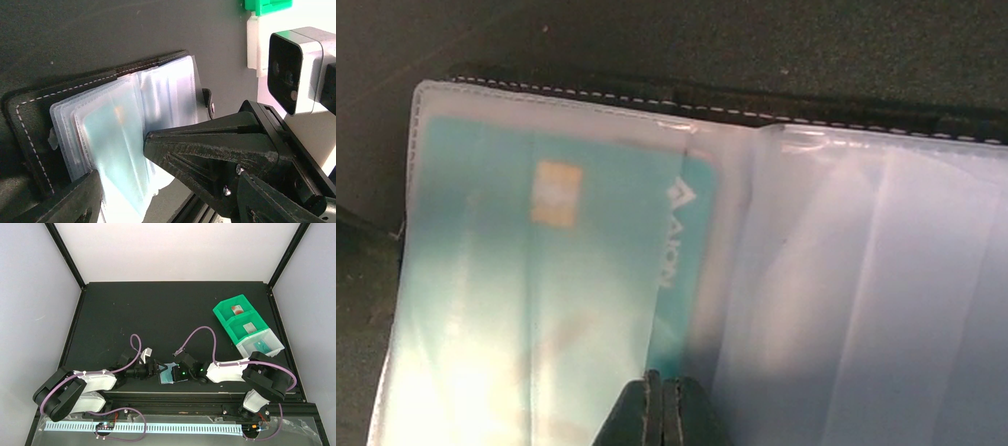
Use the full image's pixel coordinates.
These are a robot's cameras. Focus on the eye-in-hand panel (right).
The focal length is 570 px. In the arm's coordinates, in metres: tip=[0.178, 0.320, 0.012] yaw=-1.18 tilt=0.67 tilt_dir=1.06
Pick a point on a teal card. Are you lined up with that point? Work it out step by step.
Teal card: pixel (522, 300)
Spot straight below the gripper: (674, 403)
Error right in the image ≈ -0.024 m
Error up in the image ≈ 0.018 m
Image right, in the arm's axes = (cos(yaw), sin(yaw)) = (cos(-1.18), sin(-1.18)) = (0.381, -0.925)
Image up, in the arm's axes = (-sin(yaw), cos(yaw)) = (0.925, 0.381)
Move = error right × image right + error up × image up = -0.024 × (0.381, -0.925) + 0.018 × (0.925, 0.381) = (0.008, 0.029) m
Target = tip + move = (0.178, 0.320) + (0.008, 0.029) = (0.186, 0.349) m
Length of the move = √(0.008² + 0.029²) = 0.030 m
Lined up (within 0.02 m)? 0.030 ≥ 0.02, so no
